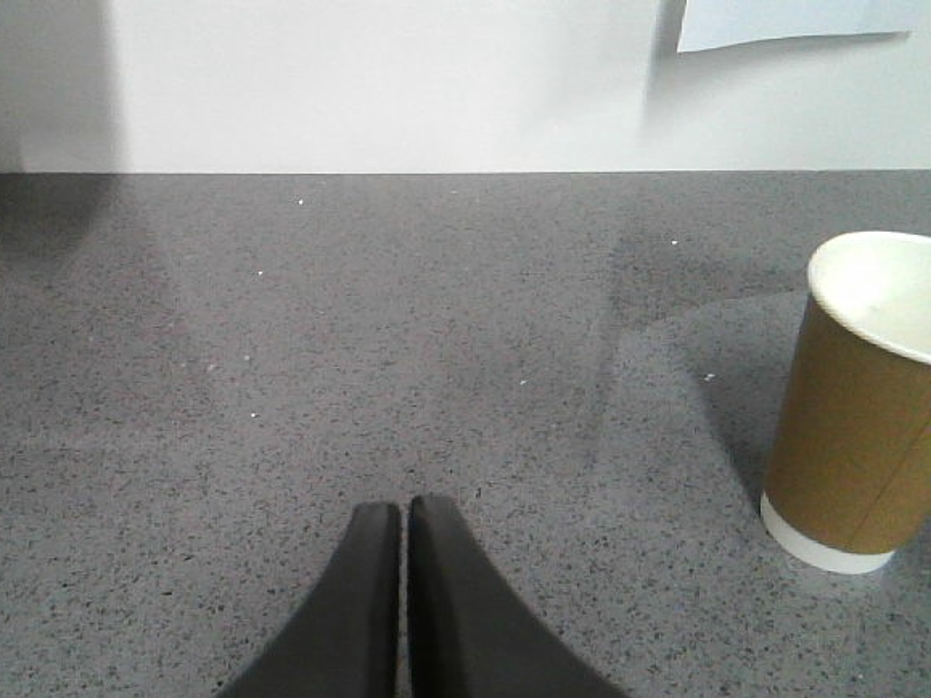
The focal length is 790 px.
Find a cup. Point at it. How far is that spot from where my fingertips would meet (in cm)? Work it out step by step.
Where the fingertips would meet: pixel (400, 549), depth ~ 12.0 cm
Cup: pixel (846, 486), depth ~ 32.9 cm
Forward = object depth - fingertip depth = 32.9 - 12.0 = 20.9 cm
Right of the fingertips ~ 18.5 cm
Down from the fingertips ~ 2.5 cm
Total distance = sqrt(forward**2 + right**2 + down**2) = sqrt(20.9**2 + 18.5**2 + 2.5**2) = 28.0 cm
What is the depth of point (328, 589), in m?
0.089
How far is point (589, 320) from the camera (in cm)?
50.9
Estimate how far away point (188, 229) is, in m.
0.612
